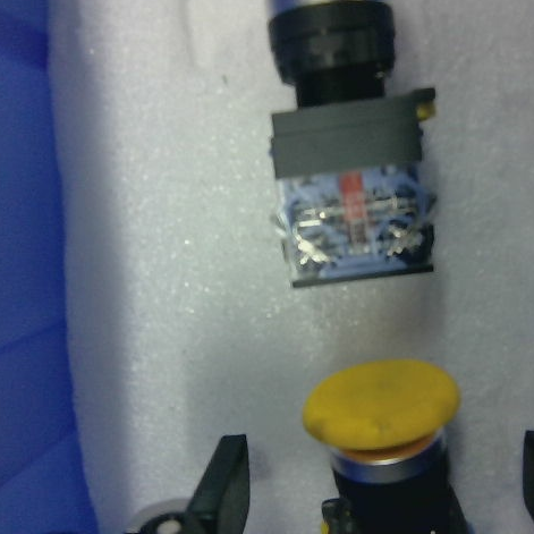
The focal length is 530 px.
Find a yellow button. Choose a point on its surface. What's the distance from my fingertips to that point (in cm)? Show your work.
Where the fingertips would meet: at (382, 452), depth ≈ 16.0 cm
Yellow button: at (373, 406), depth ≈ 13.2 cm
Forward = object depth - fingertip depth = 13.2 - 16.0 = -2.8 cm
Right of the fingertips ≈ -0.5 cm
Down from the fingertips ≈ -2.2 cm
Straight-line distance = sqrt(forward^2 + right^2 + down^2) = sqrt((-2.8)^2 + (-0.5)^2 + (-2.2)^2) = 3.6 cm
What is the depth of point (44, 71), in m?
0.145
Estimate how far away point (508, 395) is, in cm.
15.9
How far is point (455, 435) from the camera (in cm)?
16.1
